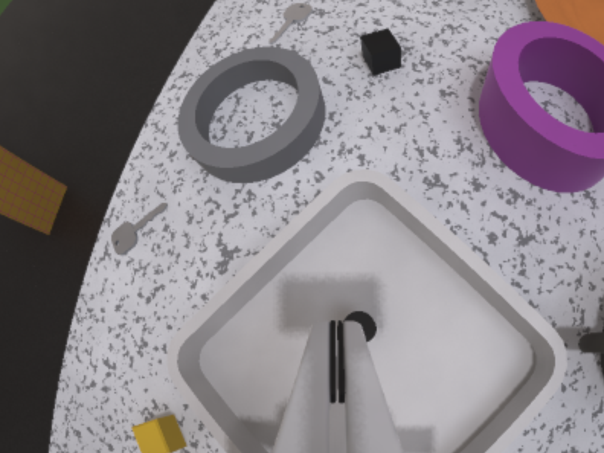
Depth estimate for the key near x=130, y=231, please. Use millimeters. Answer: 251mm
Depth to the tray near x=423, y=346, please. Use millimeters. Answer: 183mm
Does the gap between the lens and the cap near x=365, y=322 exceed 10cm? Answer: yes
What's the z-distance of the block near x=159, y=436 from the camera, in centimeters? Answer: 18.0cm
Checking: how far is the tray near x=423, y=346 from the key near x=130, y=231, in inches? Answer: 8.4in
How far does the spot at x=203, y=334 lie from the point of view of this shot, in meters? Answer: 0.201m
